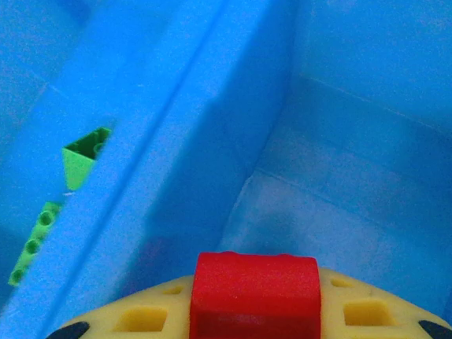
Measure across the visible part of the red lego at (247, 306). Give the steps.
Physical span ~ 3.0 cm
Edges: (190, 306), (320, 306)
Span in the image = 320 - 190 = 130 px
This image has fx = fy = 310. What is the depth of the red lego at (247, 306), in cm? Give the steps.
Depth = focal length * physical span / span in the image = 310 * 3.0 / 130 = 7.2 cm
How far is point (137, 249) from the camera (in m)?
0.08
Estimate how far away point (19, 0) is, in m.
0.17
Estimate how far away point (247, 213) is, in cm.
17.9
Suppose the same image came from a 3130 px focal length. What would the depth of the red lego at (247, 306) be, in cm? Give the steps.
Depth = focal length * physical span / span in the image = 3130 * 3.0 / 130 = 72.2 cm
